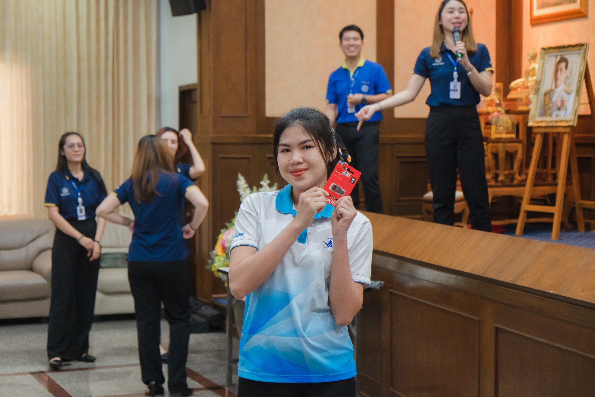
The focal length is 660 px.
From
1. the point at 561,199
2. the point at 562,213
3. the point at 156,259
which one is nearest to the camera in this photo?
the point at 156,259

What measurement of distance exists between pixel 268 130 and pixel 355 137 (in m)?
1.45

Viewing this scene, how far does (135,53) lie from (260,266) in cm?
712

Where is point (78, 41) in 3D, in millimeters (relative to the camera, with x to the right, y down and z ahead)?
(-2586, -1849, 7784)

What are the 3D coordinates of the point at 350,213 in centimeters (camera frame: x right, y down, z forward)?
(12, 3, 150)

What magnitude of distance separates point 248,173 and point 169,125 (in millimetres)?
2546

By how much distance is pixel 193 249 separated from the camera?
6.73 meters

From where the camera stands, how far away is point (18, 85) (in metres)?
7.55

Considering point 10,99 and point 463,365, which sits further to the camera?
point 10,99

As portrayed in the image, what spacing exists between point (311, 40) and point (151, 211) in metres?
3.25

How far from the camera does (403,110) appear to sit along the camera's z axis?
6.89 m

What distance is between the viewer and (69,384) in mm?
4409

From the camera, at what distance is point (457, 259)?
2.99 metres

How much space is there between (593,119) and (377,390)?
2943 mm

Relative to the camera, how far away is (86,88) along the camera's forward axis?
25.7ft

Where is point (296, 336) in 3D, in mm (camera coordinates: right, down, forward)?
(-3, 324, 1556)

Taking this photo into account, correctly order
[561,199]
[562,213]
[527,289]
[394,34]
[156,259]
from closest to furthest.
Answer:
[527,289] → [156,259] → [561,199] → [562,213] → [394,34]

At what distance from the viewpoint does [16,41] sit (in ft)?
24.5

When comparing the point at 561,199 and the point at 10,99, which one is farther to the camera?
the point at 10,99

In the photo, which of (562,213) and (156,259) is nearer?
(156,259)

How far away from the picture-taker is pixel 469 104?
4.04 metres

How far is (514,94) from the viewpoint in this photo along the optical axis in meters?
6.27

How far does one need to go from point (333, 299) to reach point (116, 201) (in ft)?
8.99
